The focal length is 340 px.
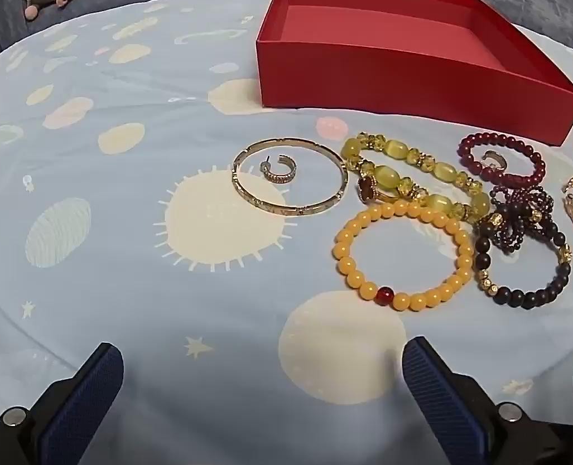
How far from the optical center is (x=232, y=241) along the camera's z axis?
15.8 centimetres

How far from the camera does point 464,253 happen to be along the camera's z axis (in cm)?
14.9

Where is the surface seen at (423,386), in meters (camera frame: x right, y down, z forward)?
(0.044, 0.047, 0.094)

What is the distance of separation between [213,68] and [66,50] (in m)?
0.260

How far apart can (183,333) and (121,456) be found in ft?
0.191

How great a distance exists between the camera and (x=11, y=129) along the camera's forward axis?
0.231 m

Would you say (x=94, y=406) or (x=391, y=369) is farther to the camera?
(x=391, y=369)

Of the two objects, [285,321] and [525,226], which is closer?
[285,321]

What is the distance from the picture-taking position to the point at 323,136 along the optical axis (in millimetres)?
200

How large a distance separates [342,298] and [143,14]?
18.44 inches

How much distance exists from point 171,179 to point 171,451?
13.8 centimetres

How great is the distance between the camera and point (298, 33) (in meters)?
0.295

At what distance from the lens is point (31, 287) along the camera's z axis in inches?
5.56

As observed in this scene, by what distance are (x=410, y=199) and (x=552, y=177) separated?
12.6 cm

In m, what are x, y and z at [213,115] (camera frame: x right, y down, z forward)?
(-0.047, -0.078, 0.216)

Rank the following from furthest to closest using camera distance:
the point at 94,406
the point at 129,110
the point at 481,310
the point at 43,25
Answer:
the point at 43,25, the point at 129,110, the point at 481,310, the point at 94,406

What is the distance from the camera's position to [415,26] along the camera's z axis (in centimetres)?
32.4

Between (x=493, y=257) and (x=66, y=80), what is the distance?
1.270ft

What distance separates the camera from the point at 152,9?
391mm

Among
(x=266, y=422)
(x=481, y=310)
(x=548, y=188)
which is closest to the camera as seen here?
(x=266, y=422)

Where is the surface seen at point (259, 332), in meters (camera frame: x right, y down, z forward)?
(-0.010, 0.039, 0.132)

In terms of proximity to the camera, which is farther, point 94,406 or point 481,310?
point 481,310

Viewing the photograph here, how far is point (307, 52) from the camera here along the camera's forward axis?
0.599 ft
